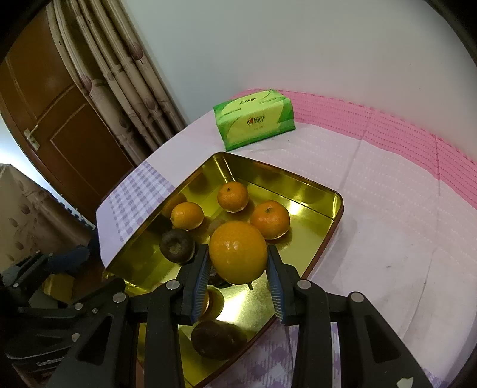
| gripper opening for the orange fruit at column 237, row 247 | 3.4 centimetres |
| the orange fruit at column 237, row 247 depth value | 10.2 centimetres |
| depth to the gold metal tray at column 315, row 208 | 18.8 centimetres |
